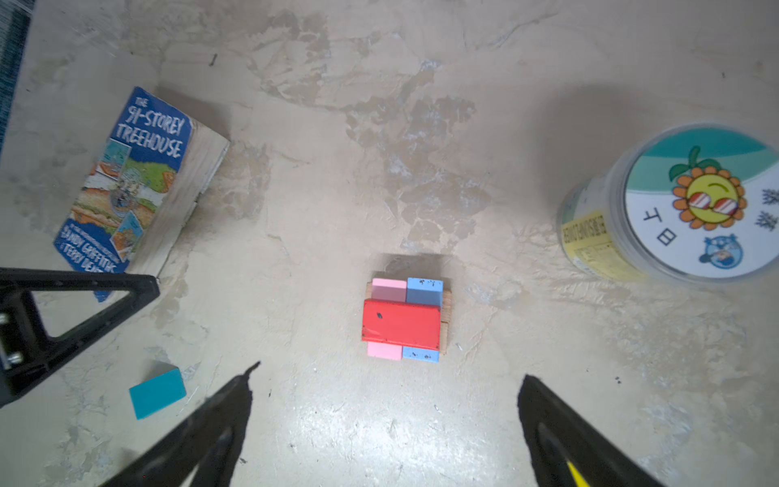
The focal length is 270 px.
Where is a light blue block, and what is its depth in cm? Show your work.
Location: (422, 353)
Edge pixels: (402, 352), (439, 357)
Size in pixels = sqrt((439 - 402)^2 + (357 - 352)^2) = 37 px
Physical size ≈ 2.9 cm
Depth = focal length * physical size / size in pixels = 270 * 2.9 / 37 = 21.2 cm
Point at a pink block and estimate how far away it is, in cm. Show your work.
Location: (384, 351)
Edge pixels: (367, 348), (401, 353)
Size in pixels = sqrt((401 - 367)^2 + (353 - 348)^2) = 34 px
Physical size ≈ 2.9 cm
Depth = focal length * physical size / size in pixels = 270 * 2.9 / 34 = 23.0 cm
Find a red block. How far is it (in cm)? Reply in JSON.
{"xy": [401, 324], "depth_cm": 21.0}
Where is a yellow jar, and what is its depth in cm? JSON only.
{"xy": [691, 202], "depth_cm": 14.5}
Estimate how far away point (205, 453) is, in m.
0.073
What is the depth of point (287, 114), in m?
0.299
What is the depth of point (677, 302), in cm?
21.4
